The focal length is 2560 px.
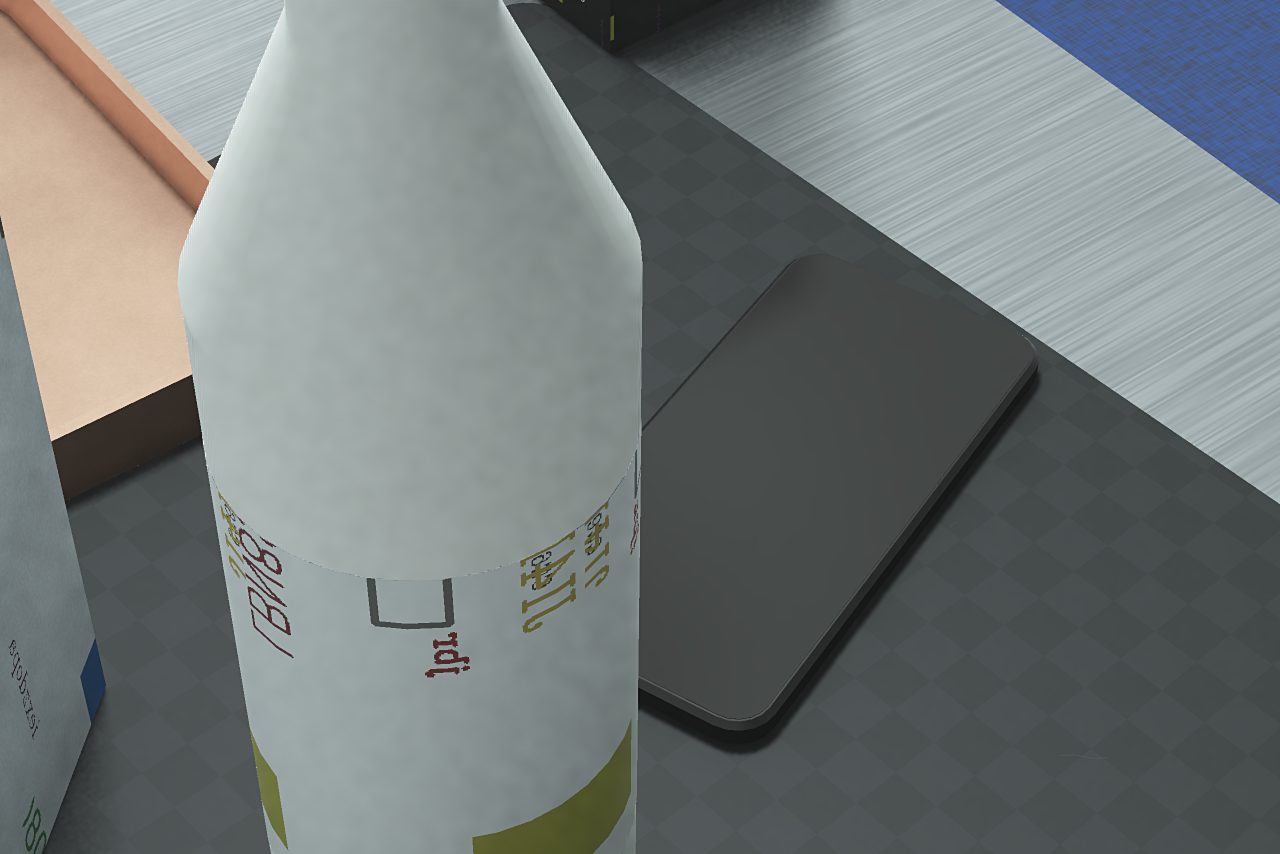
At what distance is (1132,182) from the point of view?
2.375 feet

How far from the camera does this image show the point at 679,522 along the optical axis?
620mm

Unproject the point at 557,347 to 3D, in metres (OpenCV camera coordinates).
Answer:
(-0.013, -0.012, 0.398)

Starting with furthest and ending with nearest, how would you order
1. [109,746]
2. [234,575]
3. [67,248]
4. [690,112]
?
1. [690,112]
2. [67,248]
3. [109,746]
4. [234,575]

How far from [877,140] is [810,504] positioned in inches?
6.03

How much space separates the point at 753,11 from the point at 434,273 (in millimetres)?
413

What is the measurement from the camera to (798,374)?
65.6 centimetres

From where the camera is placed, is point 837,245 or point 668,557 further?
point 837,245

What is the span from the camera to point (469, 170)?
1.250ft

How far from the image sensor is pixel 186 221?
2.306 feet

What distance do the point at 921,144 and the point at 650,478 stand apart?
0.529 feet

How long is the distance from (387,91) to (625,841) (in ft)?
0.646

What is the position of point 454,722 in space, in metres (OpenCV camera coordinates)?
(-0.032, 0.052, 0.446)

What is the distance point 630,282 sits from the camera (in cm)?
41.3

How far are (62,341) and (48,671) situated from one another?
14.3 cm

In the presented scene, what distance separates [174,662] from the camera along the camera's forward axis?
1.964ft

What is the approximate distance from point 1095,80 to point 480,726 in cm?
38.1

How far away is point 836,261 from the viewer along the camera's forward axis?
0.686m

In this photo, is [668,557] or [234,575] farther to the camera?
[668,557]

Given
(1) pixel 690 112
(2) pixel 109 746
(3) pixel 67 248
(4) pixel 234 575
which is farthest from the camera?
(1) pixel 690 112

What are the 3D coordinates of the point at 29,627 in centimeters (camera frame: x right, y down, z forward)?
(-12.7, 4.2, 53.4)

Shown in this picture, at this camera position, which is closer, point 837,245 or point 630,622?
point 630,622

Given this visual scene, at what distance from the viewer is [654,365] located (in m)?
0.669
